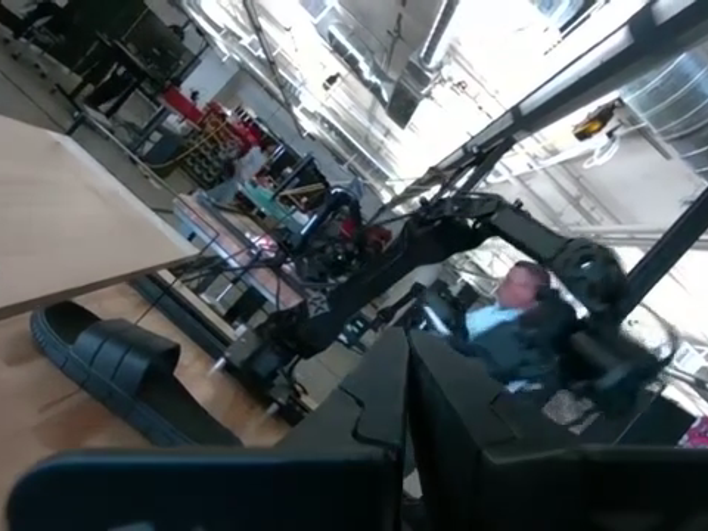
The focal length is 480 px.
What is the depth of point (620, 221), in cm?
423.3
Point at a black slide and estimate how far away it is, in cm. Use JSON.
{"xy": [112, 356], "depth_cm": 46.0}
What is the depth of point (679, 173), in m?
3.30
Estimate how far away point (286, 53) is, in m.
4.89
